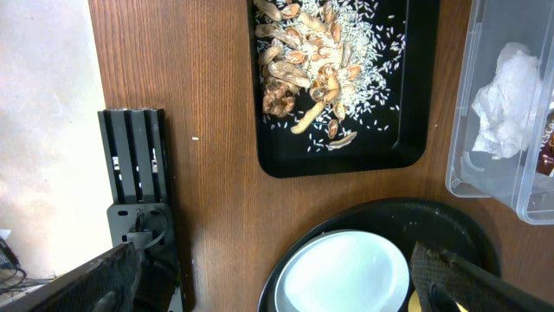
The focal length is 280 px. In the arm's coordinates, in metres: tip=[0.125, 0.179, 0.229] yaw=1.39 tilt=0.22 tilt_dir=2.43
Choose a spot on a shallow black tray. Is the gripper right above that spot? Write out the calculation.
Shallow black tray: pixel (391, 148)
Going straight down, the gripper lands at: (253, 132)
Gap right in the image ≈ 0.171 m
Gap up in the image ≈ -0.022 m
Image right, in the arm's axes = (cos(yaw), sin(yaw)) = (cos(1.39), sin(1.39)) = (0.180, 0.984)
Image up, in the arm's axes = (-sin(yaw), cos(yaw)) = (-0.984, 0.180)
Move = gap right * image right + gap up * image up = 0.171 * (0.180, 0.984) + (-0.022) * (-0.984, 0.180) = (0.052, 0.164) m
Target = tip + move = (0.125, 0.179) + (0.052, 0.164) = (0.177, 0.343) m
Distance to move = sqrt(0.052^2 + 0.164^2) = 0.172 m
Lined up (within 0.02 m)? 0.172 >= 0.02, so no
